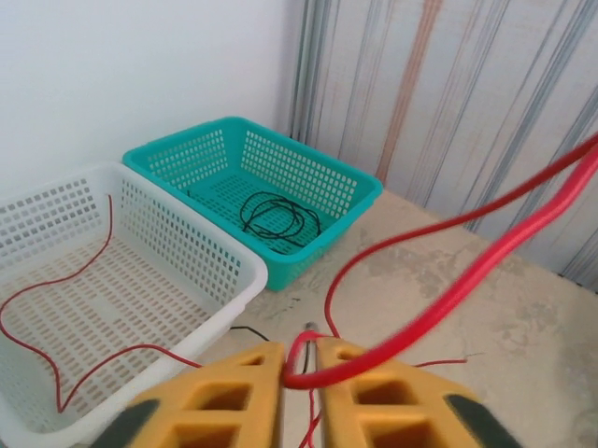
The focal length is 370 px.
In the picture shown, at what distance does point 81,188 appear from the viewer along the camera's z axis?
53.0 cm

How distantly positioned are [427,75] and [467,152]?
16.8 centimetres

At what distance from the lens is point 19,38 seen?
467mm

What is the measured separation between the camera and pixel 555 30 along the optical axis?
0.55m

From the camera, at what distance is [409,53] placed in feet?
2.28

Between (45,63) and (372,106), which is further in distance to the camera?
(372,106)

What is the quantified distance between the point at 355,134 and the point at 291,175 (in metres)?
0.25

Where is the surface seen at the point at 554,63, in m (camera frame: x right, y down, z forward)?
(0.407, -0.248, 0.565)

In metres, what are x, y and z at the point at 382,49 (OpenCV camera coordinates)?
(0.175, -0.344, 0.725)

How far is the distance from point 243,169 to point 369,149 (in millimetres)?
299

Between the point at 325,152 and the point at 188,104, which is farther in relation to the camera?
the point at 325,152

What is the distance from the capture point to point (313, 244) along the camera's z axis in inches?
17.96

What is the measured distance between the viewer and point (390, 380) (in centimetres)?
7.0

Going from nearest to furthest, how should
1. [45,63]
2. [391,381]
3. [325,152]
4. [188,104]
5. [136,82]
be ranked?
[391,381] → [45,63] → [136,82] → [188,104] → [325,152]

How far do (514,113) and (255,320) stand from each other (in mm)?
558

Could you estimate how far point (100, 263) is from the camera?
1.699 feet

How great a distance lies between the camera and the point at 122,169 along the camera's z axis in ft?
1.76
